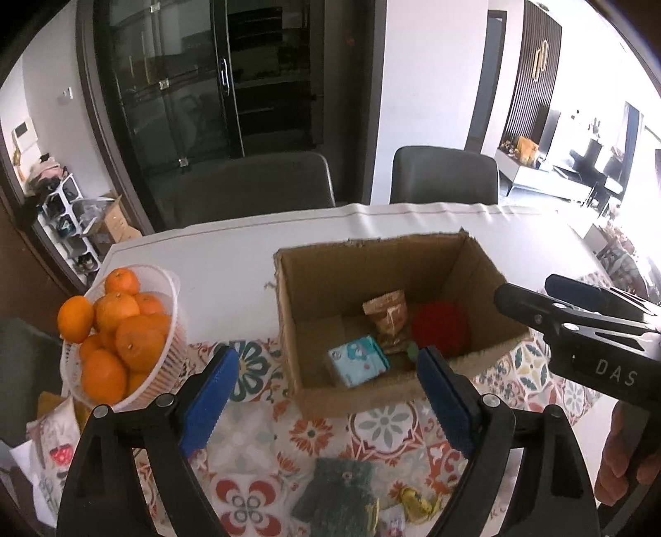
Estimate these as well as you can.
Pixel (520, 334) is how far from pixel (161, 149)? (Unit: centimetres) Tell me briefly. Measured in 3D, the distance from pixel (161, 149) to pixel (520, 334) is 166.6 cm.
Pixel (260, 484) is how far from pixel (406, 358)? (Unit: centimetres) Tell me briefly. Measured in 3D, the distance from pixel (406, 358) to pixel (260, 484) is 25.4 cm.
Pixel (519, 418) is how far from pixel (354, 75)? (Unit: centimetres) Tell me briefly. Measured in 3D, the distance from pixel (354, 75) to pixel (519, 418) is 154.9 cm.
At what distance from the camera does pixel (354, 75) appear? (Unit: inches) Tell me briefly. Pixel (354, 75) appears at a camera distance of 41.7 in.
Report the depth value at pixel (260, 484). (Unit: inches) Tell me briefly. In this image, the depth of pixel (260, 484) is roughly 8.9 in.
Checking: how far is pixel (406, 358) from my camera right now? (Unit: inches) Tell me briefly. Seen from the camera, pixel (406, 358) lies at a depth of 12.8 in.
